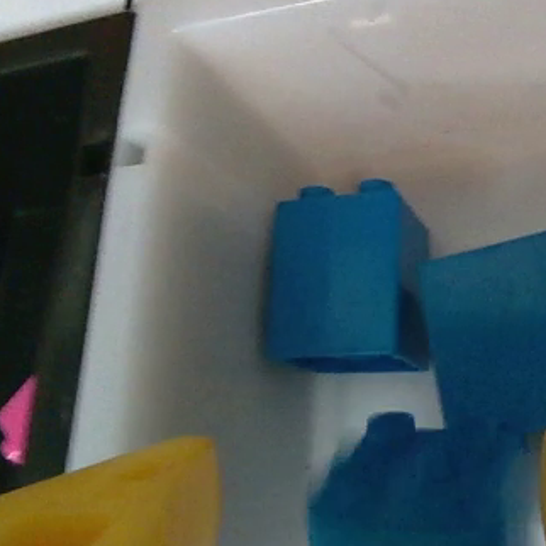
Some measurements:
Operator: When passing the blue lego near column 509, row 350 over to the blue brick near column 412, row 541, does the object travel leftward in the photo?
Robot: yes
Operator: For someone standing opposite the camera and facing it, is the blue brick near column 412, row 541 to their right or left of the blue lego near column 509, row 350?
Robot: right
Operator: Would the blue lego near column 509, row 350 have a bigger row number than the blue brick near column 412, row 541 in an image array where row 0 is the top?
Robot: no
